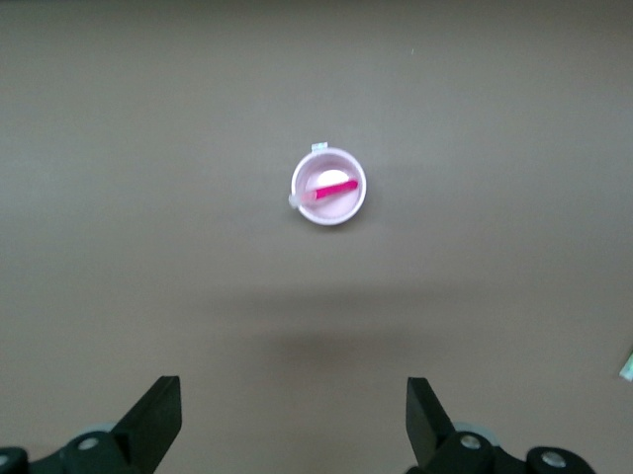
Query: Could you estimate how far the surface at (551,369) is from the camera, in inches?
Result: Looks like 22 inches.
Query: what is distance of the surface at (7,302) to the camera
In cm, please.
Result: I'd estimate 59 centimetres.
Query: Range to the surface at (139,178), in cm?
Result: 56 centimetres from the camera.
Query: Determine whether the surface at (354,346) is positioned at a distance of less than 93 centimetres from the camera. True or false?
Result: true
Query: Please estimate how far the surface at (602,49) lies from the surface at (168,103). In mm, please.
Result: About 594 millimetres.
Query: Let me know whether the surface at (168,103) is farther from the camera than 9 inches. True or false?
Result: true
